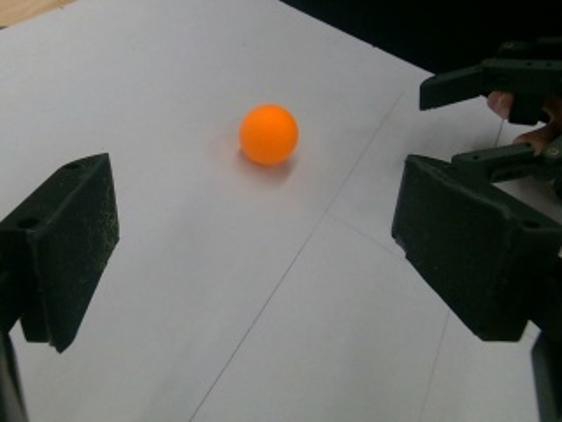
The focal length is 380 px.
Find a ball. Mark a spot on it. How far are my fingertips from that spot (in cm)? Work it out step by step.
Where the fingertips would meet: pixel (248, 194), depth ≈ 10.8 cm
Ball: pixel (267, 134), depth ≈ 24.3 cm
Forward = object depth - fingertip depth = 24.3 - 10.8 = 13.5 cm
Right of the fingertips ≈ 1.8 cm
Down from the fingertips ≈ -4.4 cm
Straight-line distance = √(forward² + right² + down²) = √(13.5² + 1.8² + (-4.4)²) = 14.3 cm
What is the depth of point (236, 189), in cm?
25.3
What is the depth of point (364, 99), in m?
0.346
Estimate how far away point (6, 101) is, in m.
0.262
